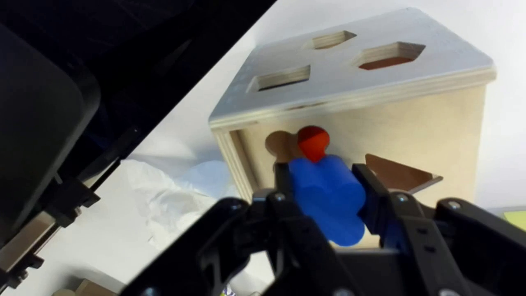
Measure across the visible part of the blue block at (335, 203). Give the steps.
Physical span: about 5.0 cm
Opposite edges: (301, 158), (361, 237)
Apparent span = sqrt((361 - 301)^2 + (237 - 158)^2) = 99 px
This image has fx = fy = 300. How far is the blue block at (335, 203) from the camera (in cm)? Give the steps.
Distance = focal length * physical span / apparent span = 300 * 5.0 / 99 = 15.2 cm
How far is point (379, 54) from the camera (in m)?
0.192
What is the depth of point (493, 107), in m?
0.291
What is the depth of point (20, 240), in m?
0.274
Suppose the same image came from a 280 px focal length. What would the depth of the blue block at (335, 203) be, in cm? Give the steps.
Distance = focal length * physical span / apparent span = 280 * 5.0 / 99 = 14.1 cm
